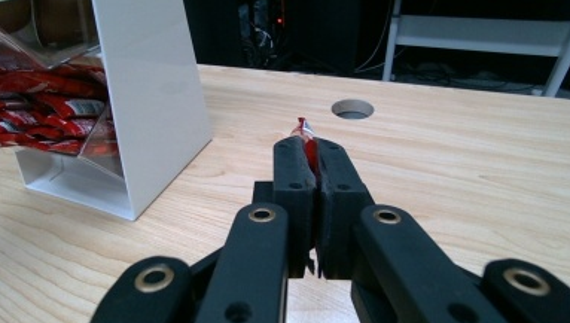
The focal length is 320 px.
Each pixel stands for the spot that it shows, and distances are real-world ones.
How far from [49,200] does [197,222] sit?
0.486 ft

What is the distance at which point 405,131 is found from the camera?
0.343 m

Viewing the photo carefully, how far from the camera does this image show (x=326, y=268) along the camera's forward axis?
84mm

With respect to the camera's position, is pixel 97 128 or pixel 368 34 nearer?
pixel 97 128

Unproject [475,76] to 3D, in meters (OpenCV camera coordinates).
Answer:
(1.086, -0.485, 1.843)

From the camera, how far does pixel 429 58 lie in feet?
6.549

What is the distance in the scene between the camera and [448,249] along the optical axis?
22.7 centimetres

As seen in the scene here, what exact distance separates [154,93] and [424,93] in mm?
320

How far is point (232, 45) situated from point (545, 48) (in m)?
1.438

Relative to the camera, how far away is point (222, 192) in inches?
11.22

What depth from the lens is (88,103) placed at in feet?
0.753

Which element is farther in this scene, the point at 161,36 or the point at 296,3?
the point at 296,3

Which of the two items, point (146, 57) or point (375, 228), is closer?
point (375, 228)

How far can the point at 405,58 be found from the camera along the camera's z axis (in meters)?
2.014

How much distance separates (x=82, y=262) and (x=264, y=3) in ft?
5.926

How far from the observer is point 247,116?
386 mm

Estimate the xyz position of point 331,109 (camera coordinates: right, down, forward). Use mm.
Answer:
(55, -63, 387)
